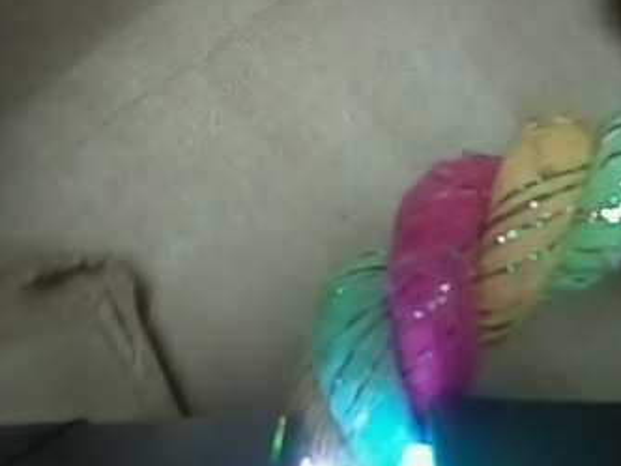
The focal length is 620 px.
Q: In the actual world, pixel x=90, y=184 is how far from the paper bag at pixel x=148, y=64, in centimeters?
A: It's about 2.1 cm.
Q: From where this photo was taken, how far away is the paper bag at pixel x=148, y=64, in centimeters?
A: The paper bag at pixel x=148, y=64 sits about 9.9 cm away.
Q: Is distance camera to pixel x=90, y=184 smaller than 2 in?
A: nope
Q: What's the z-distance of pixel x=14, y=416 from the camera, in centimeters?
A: 9.6 cm.
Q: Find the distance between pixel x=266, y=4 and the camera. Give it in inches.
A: About 4.0 in.
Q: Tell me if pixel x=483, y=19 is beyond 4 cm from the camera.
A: yep
